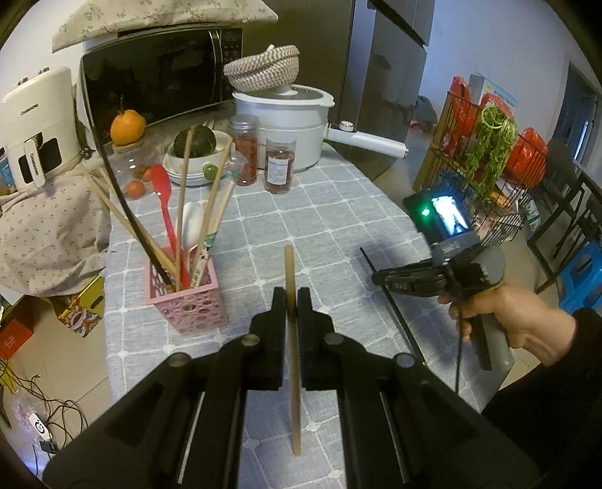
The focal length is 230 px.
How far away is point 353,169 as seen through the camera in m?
0.573

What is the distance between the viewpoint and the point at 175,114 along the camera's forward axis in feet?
1.618

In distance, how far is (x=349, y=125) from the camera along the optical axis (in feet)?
1.602

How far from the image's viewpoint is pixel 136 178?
1.416ft

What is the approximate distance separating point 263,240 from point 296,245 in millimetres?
56

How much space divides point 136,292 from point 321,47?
782mm

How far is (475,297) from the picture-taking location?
0.152 meters

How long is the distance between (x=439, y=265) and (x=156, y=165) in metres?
0.313

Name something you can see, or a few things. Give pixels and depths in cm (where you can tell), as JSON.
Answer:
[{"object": "cloth", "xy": [339, 211], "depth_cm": 45.4}, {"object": "white spoon", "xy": [192, 222], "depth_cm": 23.6}, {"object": "red spatula", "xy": [164, 196], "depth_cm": 22.9}, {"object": "white pot", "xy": [286, 124], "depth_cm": 43.2}, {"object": "microwave", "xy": [158, 75], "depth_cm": 38.5}, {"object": "wire rack", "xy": [489, 169]}]

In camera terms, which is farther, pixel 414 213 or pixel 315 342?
pixel 414 213

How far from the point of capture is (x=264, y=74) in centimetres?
38.8

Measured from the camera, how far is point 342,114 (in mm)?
629

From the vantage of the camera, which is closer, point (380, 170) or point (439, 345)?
point (439, 345)

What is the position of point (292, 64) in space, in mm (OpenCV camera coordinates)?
(3, -366, 393)

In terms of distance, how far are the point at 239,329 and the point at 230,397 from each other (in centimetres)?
24.0

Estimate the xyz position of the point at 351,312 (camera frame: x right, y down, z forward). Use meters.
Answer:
(0.085, 0.105, 0.303)

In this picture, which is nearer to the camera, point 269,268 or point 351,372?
point 351,372

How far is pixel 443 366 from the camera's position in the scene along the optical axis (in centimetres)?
23.5
